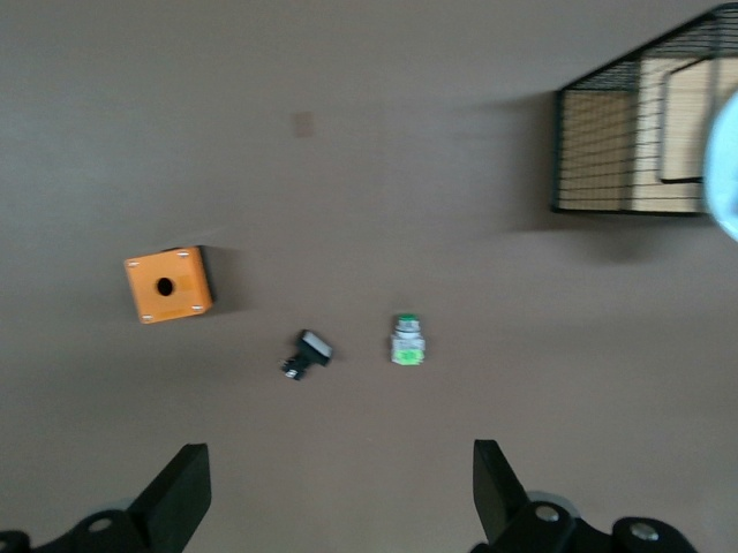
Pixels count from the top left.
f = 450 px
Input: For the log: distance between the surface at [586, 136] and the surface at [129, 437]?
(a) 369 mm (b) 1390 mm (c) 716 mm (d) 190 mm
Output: (c)
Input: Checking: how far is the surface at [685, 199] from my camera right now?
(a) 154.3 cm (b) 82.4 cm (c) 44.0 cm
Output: (c)
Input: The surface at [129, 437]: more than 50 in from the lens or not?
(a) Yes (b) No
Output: (b)
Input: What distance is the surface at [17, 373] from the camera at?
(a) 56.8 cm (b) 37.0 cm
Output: (a)
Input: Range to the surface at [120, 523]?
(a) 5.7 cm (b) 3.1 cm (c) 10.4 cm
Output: (c)
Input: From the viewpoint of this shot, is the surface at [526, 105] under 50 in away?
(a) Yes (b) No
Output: (a)
